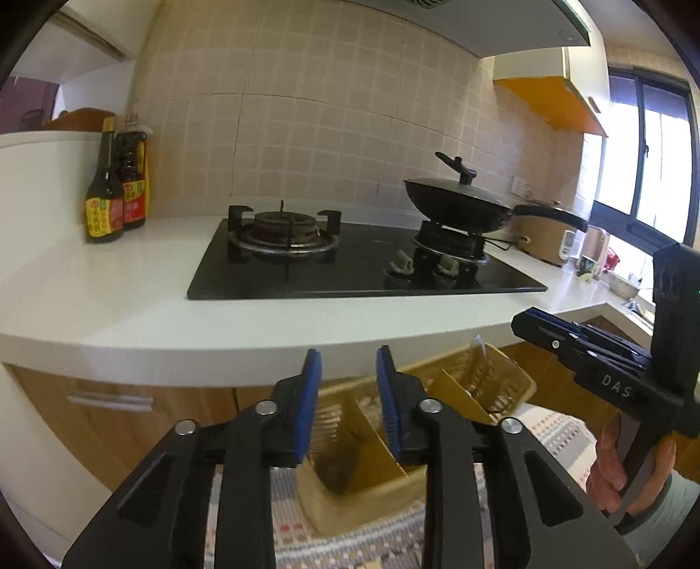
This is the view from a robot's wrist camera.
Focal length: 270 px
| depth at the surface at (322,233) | 0.544m |
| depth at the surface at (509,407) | 0.183m |
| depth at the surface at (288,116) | 0.624m |
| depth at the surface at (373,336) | 0.274m |
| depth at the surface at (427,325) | 0.309m |
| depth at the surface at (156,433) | 0.254m |
